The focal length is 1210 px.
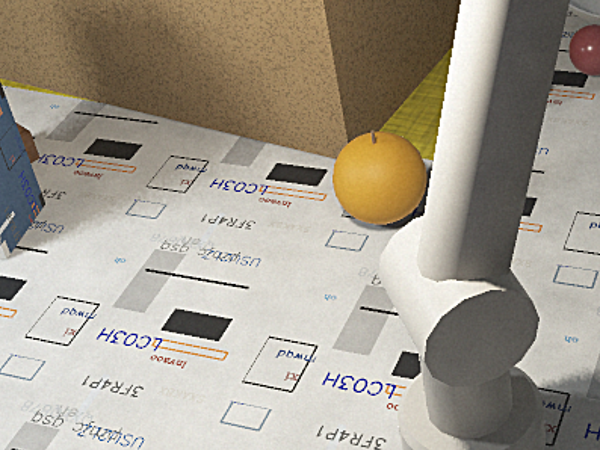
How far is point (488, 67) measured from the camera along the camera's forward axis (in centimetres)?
54.6

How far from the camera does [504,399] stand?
0.680 meters

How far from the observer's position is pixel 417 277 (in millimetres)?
631

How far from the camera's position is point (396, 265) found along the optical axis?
65.1 cm

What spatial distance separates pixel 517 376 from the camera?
716 millimetres

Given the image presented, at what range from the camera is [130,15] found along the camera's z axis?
0.993 metres

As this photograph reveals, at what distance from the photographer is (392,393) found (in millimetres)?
770
